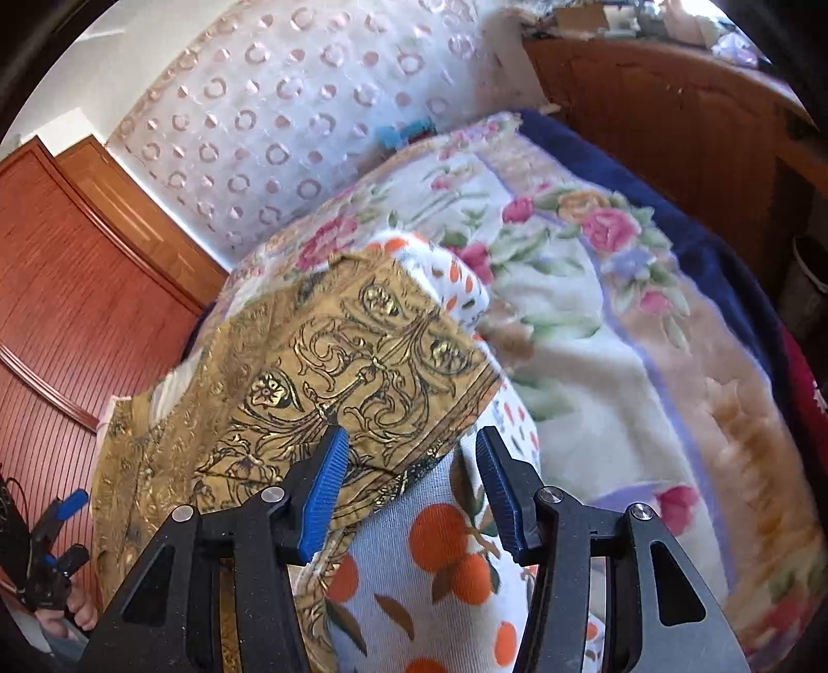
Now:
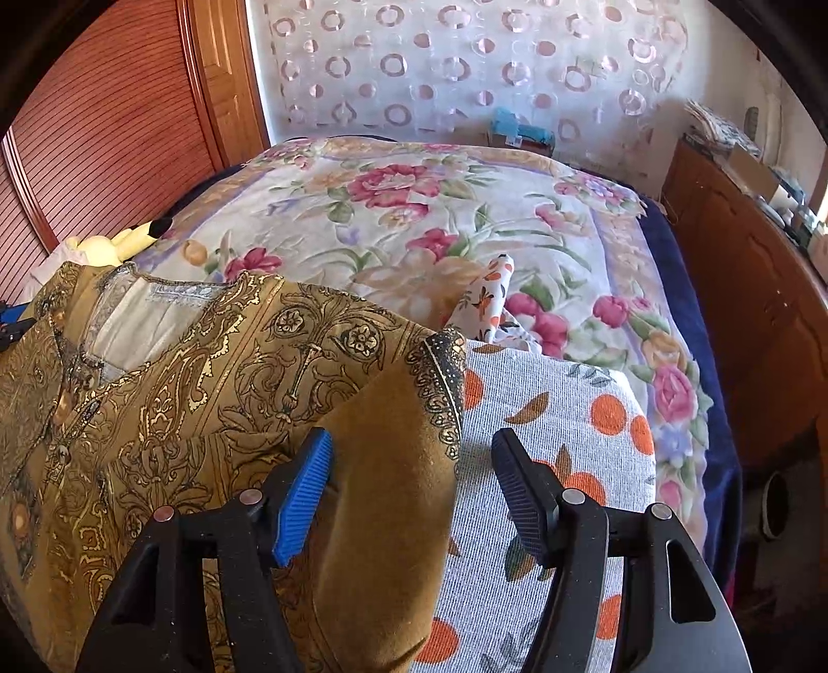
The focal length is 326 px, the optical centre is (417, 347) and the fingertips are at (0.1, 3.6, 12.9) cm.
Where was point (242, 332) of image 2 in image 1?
[216, 353]
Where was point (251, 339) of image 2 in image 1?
[224, 353]
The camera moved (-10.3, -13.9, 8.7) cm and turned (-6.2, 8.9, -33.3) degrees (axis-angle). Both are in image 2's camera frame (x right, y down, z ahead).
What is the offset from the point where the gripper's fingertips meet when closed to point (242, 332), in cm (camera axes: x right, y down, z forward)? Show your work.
In image 1: (216, 353)
Lens distortion: too large to triangulate
Depth ≈ 14.0 cm
Right of the camera ≈ -8.4 cm
Down from the camera ≈ -0.7 cm
Offset = (right, down, depth) − fingertips = (-8.4, -0.7, 14.0) − (0.1, 3.6, 12.9) = (-8.5, -4.3, 1.1) cm
Between the fingers? no
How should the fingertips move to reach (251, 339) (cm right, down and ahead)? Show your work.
In image 1: (224, 353)
Lens distortion: too large to triangulate
Depth ≈ 13.8 cm
Right of the camera ≈ -7.8 cm
Down from the camera ≈ -0.4 cm
Offset = (right, down, depth) − fingertips = (-7.8, -0.4, 13.8) − (0.1, 3.6, 12.9) = (-7.9, -4.0, 0.9) cm
Between the fingers? no
